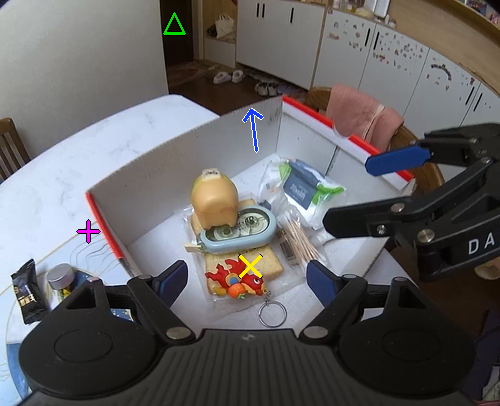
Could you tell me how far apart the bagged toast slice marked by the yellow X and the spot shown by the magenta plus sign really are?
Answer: Straight line: 23.8 cm.
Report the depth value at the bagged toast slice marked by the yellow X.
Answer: Around 24.0 cm.
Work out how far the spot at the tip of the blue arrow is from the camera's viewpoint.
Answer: About 28.6 cm.
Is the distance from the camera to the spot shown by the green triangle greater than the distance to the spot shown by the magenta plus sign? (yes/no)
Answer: Yes.
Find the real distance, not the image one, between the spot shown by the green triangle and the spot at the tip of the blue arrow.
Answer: About 294.3 cm.
